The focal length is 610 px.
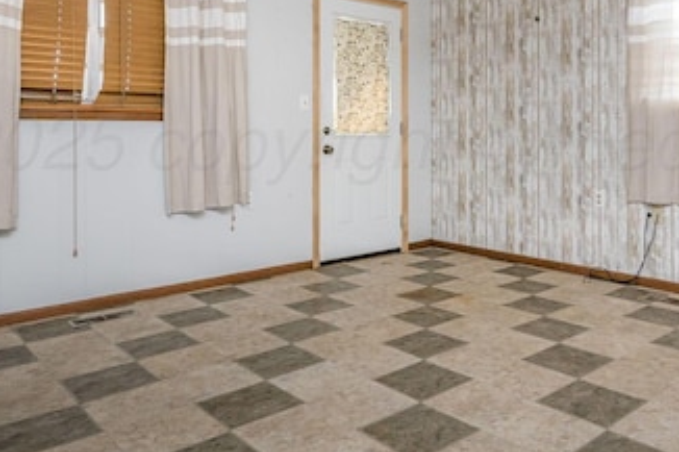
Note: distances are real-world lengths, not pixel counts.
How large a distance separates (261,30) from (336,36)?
29.2 inches

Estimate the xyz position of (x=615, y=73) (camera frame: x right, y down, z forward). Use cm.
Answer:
(215, -118, 439)

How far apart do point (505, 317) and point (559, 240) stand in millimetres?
1500

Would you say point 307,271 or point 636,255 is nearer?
point 636,255

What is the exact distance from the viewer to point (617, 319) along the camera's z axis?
12.0 ft

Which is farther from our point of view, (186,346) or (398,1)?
(398,1)

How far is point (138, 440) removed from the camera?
8.39 ft

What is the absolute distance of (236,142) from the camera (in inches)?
187

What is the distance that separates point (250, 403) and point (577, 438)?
1364 mm

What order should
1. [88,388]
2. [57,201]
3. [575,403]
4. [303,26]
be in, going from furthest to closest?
[303,26] → [57,201] → [88,388] → [575,403]

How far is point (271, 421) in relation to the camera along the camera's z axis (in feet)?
8.63

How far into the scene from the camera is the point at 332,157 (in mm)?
5416

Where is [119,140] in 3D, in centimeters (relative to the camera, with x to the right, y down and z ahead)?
(-146, -60, 439)

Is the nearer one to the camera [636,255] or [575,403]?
[575,403]

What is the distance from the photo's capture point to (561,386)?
2770 millimetres

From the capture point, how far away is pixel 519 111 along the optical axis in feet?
17.0

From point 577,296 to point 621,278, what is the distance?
60 centimetres

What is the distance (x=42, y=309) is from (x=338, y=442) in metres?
2.58

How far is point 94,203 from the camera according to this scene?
4.35 metres

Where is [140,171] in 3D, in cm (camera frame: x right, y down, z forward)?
(-135, -40, 449)

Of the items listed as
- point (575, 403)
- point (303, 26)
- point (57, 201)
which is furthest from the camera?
point (303, 26)

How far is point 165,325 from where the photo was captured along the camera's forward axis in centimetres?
398

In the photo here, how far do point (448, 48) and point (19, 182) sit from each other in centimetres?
374
